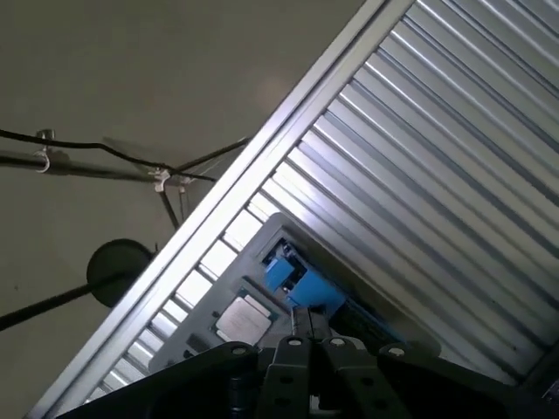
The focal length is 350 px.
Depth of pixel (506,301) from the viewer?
0.341 meters

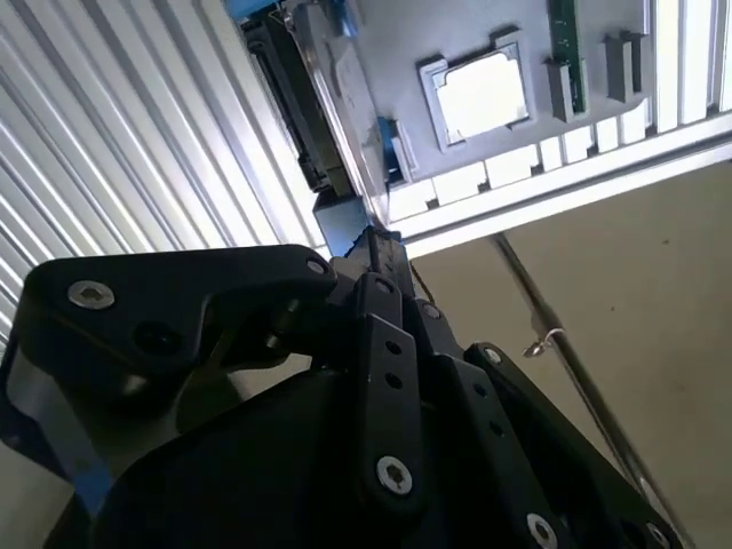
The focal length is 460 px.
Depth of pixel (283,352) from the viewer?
0.109 meters

